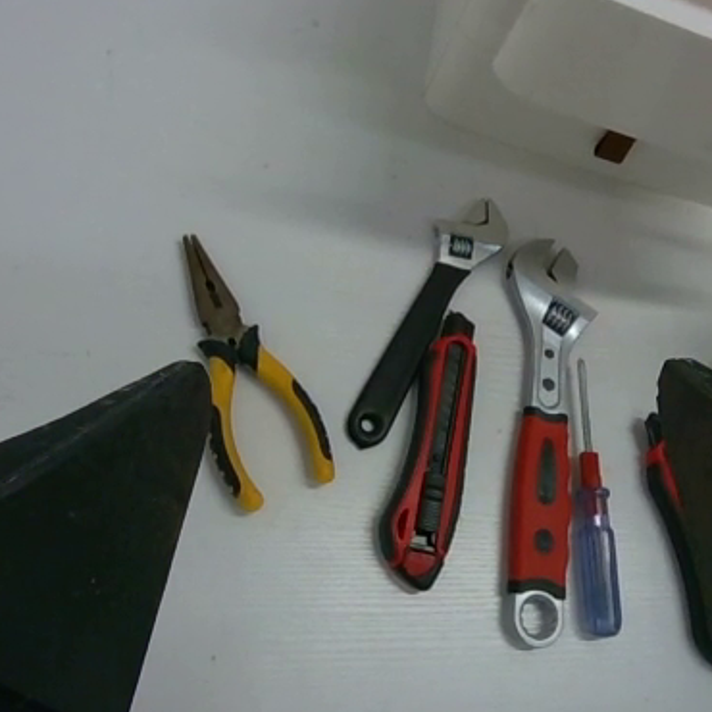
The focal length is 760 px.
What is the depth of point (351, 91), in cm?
52.4
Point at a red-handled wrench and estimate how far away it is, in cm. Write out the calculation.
Pixel: (557, 316)
Edges: (551, 241), (551, 641)
Span in pixels = 641 − 241 = 400 px
Real span ≈ 24.8 cm
Depth = focal length × real span / span in pixels = 760 × 24.8 / 400 = 47.1 cm
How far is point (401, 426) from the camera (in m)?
0.433
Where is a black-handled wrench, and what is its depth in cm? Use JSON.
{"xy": [470, 239], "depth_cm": 49.3}
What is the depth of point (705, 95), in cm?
38.1
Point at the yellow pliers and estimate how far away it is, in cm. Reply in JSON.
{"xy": [231, 345], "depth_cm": 41.0}
